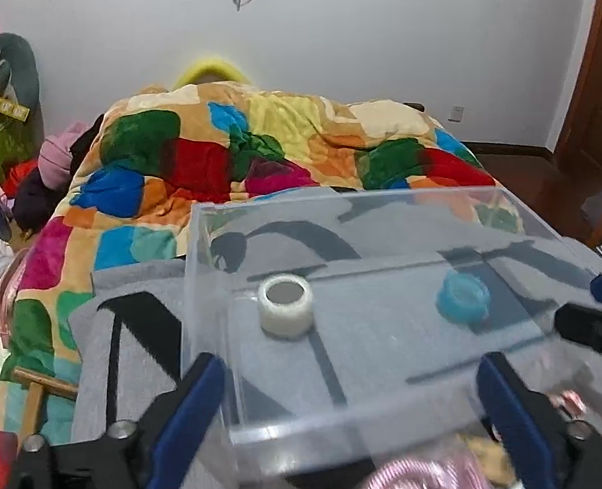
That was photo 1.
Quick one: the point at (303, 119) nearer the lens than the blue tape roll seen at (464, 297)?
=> no
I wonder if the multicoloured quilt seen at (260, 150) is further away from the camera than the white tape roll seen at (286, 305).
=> yes
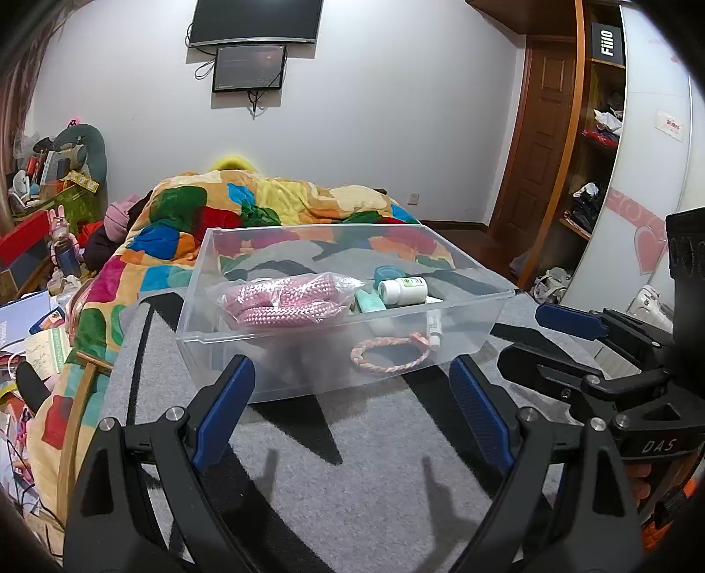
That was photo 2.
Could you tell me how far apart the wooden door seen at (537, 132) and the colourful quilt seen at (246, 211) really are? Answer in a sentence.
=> The Euclidean distance from the wooden door seen at (537, 132) to the colourful quilt seen at (246, 211) measures 219.1 cm.
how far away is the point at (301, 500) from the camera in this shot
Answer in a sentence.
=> Seen from the camera, the point at (301, 500) lies at a depth of 11.8 cm.
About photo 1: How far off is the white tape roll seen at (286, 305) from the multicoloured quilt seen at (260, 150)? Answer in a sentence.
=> The white tape roll seen at (286, 305) lies at a distance from the multicoloured quilt seen at (260, 150) of about 54.0 cm.
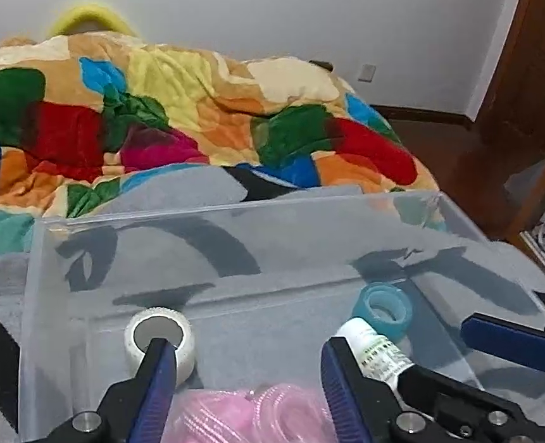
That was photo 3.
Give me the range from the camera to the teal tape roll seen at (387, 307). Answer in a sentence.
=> The teal tape roll seen at (387, 307) appears at a camera distance of 24.4 cm.
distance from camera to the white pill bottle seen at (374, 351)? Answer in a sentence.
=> The distance between the lens and the white pill bottle seen at (374, 351) is 19.5 cm.
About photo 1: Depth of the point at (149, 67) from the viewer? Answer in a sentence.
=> The point at (149, 67) has a depth from the camera of 134.5 cm.
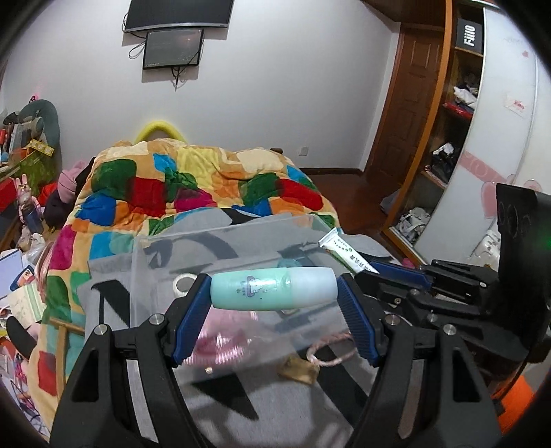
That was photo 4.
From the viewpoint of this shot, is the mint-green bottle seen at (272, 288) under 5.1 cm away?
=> no
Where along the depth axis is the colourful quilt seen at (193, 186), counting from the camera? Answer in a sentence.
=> Seen from the camera, the colourful quilt seen at (193, 186) lies at a depth of 69.8 cm.
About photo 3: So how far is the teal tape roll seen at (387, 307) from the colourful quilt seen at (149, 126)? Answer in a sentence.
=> The Euclidean distance from the teal tape roll seen at (387, 307) to the colourful quilt seen at (149, 126) measures 52.8 cm.
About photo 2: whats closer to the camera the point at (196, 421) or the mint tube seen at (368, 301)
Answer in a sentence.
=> The nearer to the camera, of the point at (196, 421) and the mint tube seen at (368, 301), is the point at (196, 421).
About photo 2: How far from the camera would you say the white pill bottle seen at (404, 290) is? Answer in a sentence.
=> The white pill bottle seen at (404, 290) sits 27.7 cm from the camera.
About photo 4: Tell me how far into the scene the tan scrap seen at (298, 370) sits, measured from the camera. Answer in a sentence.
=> As far as I can tell, the tan scrap seen at (298, 370) is 17.7 cm from the camera.
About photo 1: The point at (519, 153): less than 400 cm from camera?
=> yes
